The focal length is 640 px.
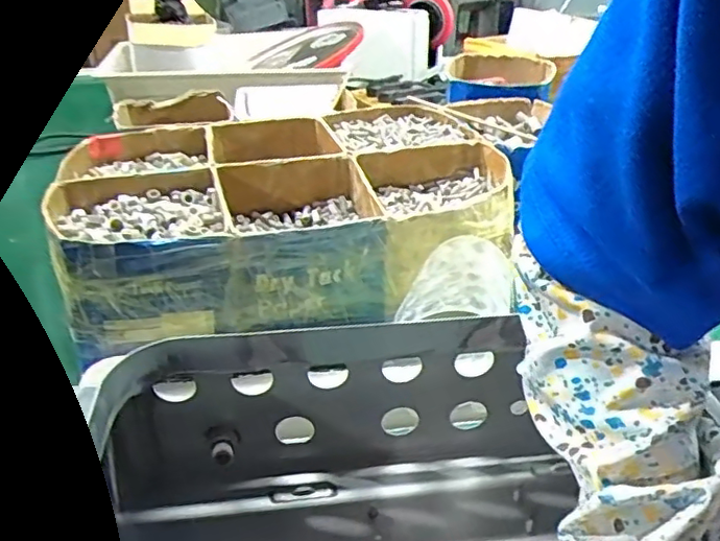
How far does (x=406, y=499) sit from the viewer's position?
1.358 feet

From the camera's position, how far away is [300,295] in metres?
0.491

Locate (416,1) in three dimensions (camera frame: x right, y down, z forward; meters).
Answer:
(0.098, -0.464, 1.106)

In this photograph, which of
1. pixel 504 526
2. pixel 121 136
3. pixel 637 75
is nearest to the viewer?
pixel 637 75

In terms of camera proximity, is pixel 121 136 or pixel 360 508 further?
pixel 121 136

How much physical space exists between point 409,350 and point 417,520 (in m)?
0.116

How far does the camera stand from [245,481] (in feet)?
1.391

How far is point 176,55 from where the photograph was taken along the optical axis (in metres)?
0.905

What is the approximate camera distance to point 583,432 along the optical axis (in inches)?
11.17

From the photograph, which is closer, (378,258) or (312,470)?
(312,470)

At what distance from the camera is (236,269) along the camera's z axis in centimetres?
46.8

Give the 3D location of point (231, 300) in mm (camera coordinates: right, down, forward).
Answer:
(-97, 22, 481)

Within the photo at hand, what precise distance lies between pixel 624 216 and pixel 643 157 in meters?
0.027

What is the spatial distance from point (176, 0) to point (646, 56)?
852mm

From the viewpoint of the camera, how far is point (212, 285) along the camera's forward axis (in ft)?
1.544

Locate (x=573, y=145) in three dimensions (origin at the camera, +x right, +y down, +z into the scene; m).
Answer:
(0.089, -0.052, 0.266)

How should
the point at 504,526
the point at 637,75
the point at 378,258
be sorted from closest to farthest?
the point at 637,75
the point at 504,526
the point at 378,258

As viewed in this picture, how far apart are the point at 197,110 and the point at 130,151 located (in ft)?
0.529

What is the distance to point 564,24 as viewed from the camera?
105.9 centimetres

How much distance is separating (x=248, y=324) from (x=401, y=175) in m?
0.215

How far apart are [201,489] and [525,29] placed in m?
0.944

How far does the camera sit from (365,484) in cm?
42.4

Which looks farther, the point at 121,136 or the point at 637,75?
the point at 121,136
